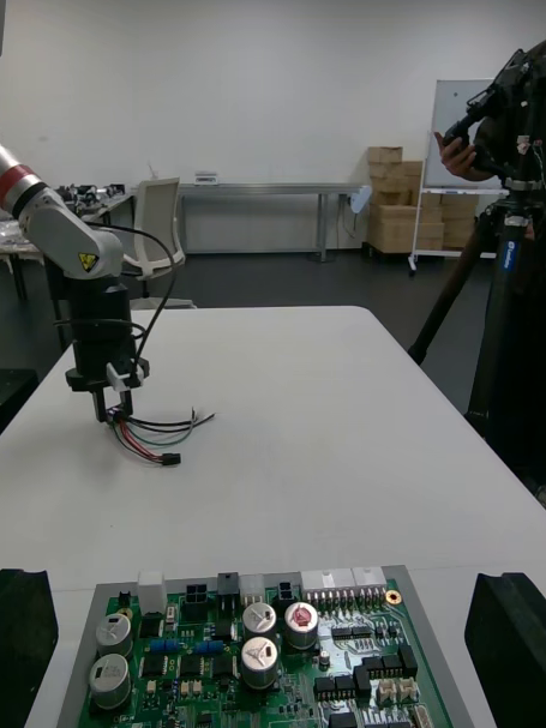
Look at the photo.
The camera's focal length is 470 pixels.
The distance separating the green circuit board at (257, 674) and the small black plug at (169, 459) is roughly 43.0 centimetres.
The 3D distance between the spot at pixel (331, 381) and the spot at pixel (66, 481) comes to 47.0 centimetres.
From the spot at pixel (70, 66) to the spot at pixel (445, 236) it is 403.0 centimetres.
The small black plug at (169, 459) sits 63.2 centimetres from the camera.
